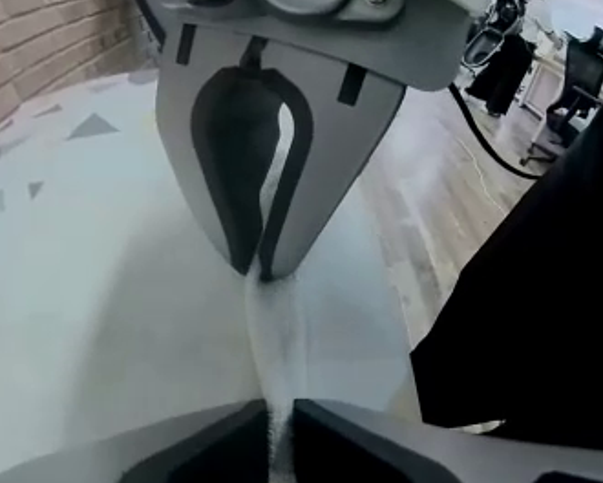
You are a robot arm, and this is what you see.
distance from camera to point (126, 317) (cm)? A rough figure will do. 13 centimeters
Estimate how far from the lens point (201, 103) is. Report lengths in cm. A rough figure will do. 10 centimeters
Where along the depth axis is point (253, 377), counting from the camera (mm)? 119 millimeters
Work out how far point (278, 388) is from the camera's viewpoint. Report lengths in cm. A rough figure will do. 12 centimeters
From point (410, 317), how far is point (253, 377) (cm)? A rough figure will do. 98 centimeters
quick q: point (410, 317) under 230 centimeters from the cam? Yes
